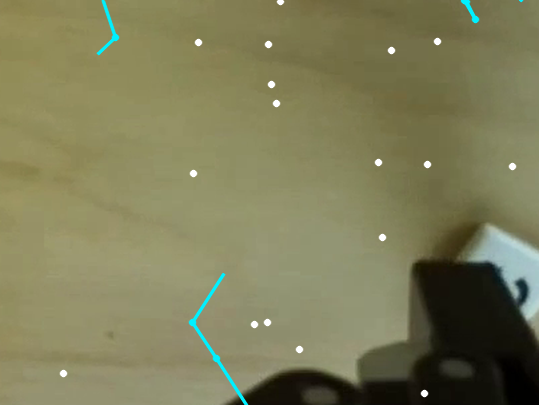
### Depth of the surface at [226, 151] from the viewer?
Its depth is about 6.7 inches.

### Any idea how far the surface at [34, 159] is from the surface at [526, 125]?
Just about 3.4 inches.

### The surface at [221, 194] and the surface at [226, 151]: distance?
Somewhere around 0.3 inches.

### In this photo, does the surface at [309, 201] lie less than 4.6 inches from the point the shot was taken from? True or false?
false

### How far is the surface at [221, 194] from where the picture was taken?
Somewhere near 6.8 inches.

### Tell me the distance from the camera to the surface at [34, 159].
6.7 inches, roughly.

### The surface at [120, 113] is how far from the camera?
It's about 6.5 inches away.

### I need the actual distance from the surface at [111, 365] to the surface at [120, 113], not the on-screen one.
Close to 2.1 inches.

